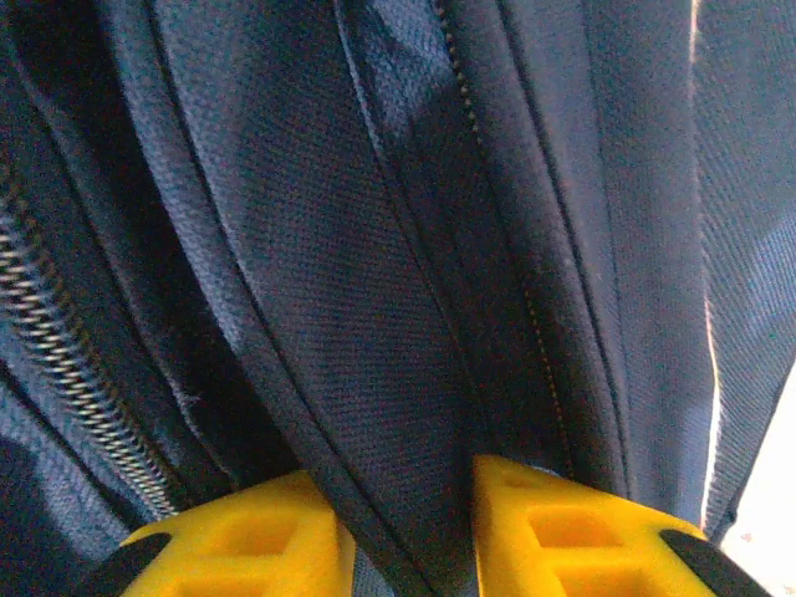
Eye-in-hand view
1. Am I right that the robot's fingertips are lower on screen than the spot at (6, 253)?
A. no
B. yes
B. yes
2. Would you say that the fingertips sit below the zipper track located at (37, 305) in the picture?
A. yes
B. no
A. yes
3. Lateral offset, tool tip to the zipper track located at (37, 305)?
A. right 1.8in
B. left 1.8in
B. left 1.8in
